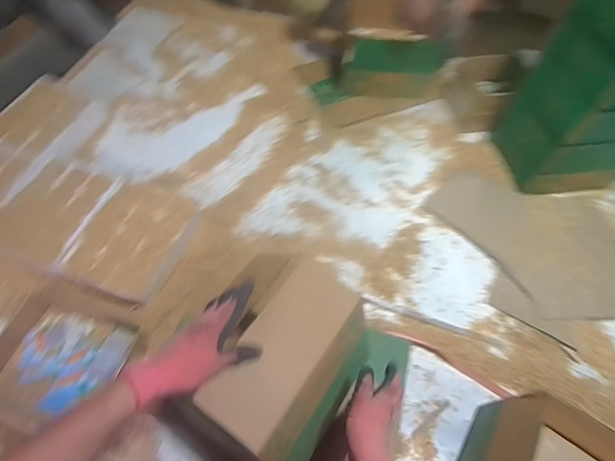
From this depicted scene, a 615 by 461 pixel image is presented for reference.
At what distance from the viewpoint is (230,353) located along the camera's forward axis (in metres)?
0.471

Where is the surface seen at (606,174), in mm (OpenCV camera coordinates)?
(719, -136, 1013)

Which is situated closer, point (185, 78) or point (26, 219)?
point (26, 219)

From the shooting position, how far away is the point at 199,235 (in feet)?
2.767

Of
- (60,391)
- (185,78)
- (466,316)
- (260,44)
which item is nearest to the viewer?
(60,391)

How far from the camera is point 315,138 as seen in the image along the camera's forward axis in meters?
1.039

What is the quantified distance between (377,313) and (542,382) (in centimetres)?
31.9

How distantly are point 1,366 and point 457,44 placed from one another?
1249 millimetres

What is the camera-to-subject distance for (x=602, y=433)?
551 mm

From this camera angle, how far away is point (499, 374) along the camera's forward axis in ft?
2.526

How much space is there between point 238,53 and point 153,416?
1.040 m

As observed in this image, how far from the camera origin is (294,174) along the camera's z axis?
3.204ft

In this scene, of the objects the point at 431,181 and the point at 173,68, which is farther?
the point at 173,68

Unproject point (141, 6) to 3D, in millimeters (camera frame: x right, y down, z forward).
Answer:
(-539, -725, 1225)

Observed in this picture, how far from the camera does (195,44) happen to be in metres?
1.238

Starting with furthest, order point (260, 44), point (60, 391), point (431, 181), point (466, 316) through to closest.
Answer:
point (260, 44) > point (431, 181) > point (466, 316) > point (60, 391)

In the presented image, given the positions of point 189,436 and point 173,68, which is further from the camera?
point 173,68

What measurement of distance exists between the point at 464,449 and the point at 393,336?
0.214 m

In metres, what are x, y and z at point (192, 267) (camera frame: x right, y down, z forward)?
(-0.240, 0.076, 0.794)

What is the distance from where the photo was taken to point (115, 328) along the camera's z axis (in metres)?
0.692

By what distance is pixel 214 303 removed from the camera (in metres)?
0.529

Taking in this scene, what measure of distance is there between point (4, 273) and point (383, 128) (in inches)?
37.65

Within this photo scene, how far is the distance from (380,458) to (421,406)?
295 millimetres
